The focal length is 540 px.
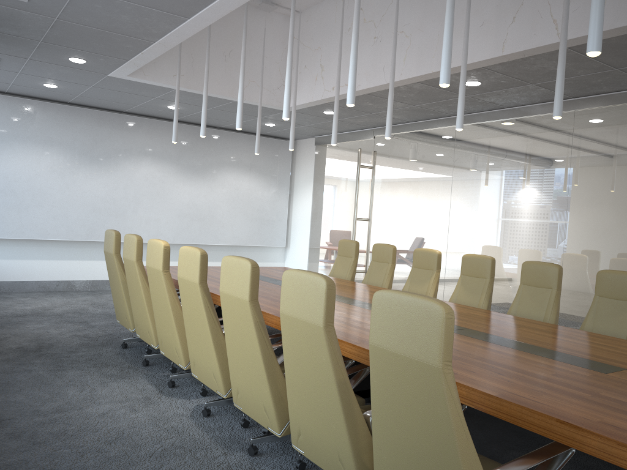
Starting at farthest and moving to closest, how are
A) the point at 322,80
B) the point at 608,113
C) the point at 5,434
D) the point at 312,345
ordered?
the point at 322,80 > the point at 608,113 > the point at 5,434 > the point at 312,345

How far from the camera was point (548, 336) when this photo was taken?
4231 millimetres

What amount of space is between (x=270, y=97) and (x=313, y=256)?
4.19 meters

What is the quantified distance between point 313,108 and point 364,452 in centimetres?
695

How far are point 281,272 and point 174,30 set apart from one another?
11.8 feet

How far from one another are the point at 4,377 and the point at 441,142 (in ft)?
23.1

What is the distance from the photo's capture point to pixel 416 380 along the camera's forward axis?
224cm

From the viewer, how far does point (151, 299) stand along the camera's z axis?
5188 mm

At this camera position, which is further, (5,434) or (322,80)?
(322,80)

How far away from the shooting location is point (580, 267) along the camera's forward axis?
23.1 ft

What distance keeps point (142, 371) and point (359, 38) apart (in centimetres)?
514

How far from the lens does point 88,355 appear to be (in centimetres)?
605

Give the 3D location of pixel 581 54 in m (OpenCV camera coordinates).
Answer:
(2.66, -1.80, 5.39)

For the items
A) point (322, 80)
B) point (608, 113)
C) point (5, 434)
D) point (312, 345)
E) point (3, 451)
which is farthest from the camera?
point (322, 80)

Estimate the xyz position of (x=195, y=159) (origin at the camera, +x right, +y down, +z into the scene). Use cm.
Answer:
(-247, -158, 1136)

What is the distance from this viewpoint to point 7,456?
356 centimetres

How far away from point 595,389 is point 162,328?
3662mm

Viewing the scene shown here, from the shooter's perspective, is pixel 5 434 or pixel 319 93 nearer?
pixel 5 434

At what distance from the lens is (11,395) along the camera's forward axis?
466 centimetres

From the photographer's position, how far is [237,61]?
850 centimetres

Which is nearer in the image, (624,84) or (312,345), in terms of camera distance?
(312,345)

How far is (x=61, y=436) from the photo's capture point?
3.92 meters

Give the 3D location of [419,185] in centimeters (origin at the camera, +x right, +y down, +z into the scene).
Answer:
(185, -87, 944)
